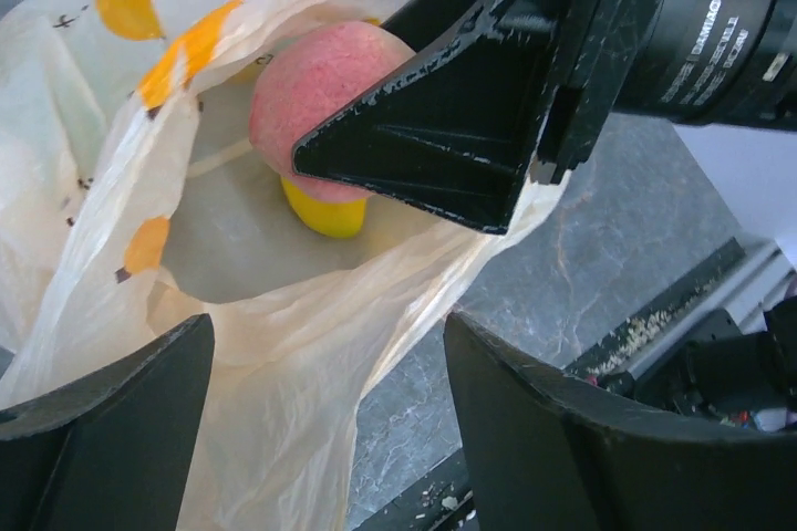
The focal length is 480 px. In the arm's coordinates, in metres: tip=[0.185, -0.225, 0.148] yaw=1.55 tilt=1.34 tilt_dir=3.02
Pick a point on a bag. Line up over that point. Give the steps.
Bag: pixel (16, 209)
Spot straight below the gripper: (261, 376)
Error right in the picture ~ -0.103 m
Error up in the picture ~ 0.046 m
Picture right, in the arm's axes = (cos(yaw), sin(yaw)) = (cos(1.55), sin(1.55)) = (0.021, 1.000)
Picture up, in the arm's axes = (-sin(yaw), cos(yaw)) = (-1.000, 0.021)
Move = error right * picture right + error up * picture up = -0.103 * (0.021, 1.000) + 0.046 * (-1.000, 0.021) = (-0.048, -0.102) m
New position = tip + move = (0.185, -0.225) + (-0.048, -0.102) = (0.137, -0.327) m
Distance to move = sqrt((-0.048)**2 + (-0.102)**2) = 0.113 m
Already lined up (within 0.02 m)? 0.113 >= 0.02, so no
